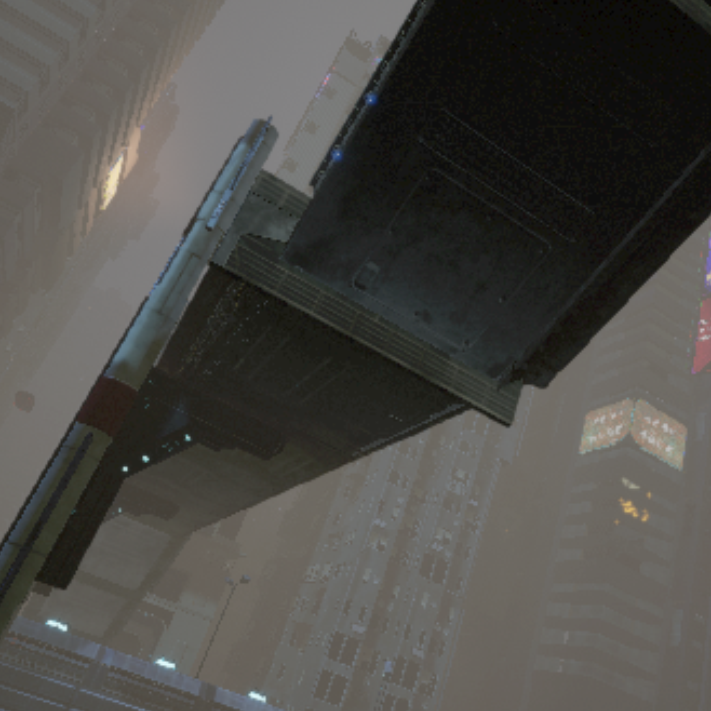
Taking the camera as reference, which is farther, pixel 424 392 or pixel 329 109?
pixel 329 109

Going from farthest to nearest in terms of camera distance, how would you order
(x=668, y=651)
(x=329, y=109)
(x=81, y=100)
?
1. (x=329, y=109)
2. (x=668, y=651)
3. (x=81, y=100)

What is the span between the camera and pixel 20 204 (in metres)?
57.3

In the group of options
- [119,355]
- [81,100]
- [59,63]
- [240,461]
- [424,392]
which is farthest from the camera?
[81,100]

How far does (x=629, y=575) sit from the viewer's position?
234 ft

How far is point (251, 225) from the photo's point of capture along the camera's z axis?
424 inches

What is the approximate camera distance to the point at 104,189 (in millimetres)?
79955

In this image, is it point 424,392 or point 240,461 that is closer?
point 424,392

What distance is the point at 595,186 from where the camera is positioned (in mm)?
9787

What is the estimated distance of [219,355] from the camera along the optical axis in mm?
14337

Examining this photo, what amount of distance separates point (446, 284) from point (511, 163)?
2096 millimetres

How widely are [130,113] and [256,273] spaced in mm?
67981

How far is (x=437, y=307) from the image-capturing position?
11.0 metres

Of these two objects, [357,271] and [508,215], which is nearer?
[508,215]

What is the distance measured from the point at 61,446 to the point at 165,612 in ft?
155

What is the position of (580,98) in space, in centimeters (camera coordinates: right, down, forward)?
(304, -346, 916)

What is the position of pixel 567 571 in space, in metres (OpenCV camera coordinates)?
(23.93, 24.24, 76.00)

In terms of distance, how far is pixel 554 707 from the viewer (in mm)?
67981

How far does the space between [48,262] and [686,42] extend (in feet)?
245

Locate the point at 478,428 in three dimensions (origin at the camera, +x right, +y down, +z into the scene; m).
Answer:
(12.48, 7.34, 68.46)

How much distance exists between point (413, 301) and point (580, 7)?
4.67 metres

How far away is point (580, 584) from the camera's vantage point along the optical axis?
74.1 meters

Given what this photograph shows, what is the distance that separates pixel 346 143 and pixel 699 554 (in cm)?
7706
